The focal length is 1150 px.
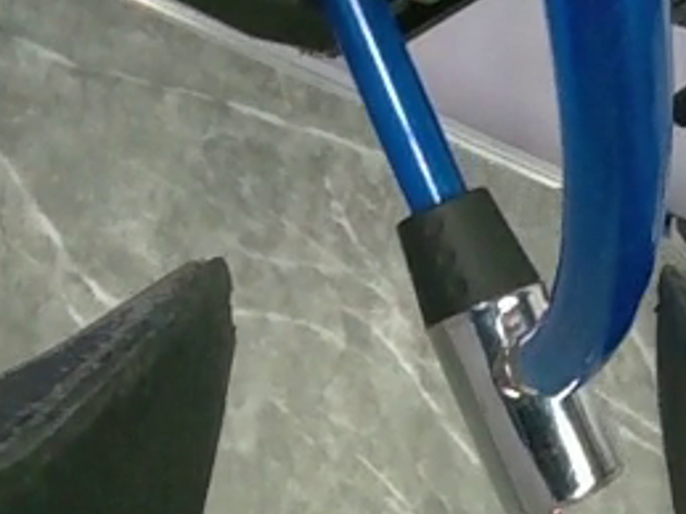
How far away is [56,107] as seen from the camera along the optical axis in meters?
0.577

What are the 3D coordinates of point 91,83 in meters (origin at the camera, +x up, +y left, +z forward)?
(0.089, 0.125, 0.592)

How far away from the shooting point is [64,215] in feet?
1.779

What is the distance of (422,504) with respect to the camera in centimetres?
51.5

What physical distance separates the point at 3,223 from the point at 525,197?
0.928 ft

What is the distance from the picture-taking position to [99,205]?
1.810 ft

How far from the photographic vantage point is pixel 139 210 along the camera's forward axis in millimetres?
556

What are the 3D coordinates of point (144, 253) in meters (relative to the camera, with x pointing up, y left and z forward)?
(0.003, 0.089, 0.544)

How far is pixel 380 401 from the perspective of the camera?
1.767 ft

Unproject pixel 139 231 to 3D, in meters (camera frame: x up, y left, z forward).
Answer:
(0.013, 0.093, 0.550)

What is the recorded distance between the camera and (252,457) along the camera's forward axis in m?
0.503

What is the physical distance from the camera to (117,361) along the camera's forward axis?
0.361ft

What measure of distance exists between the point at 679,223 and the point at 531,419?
53.5cm

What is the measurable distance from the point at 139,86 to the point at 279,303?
0.464 ft

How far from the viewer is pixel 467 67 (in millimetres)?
669
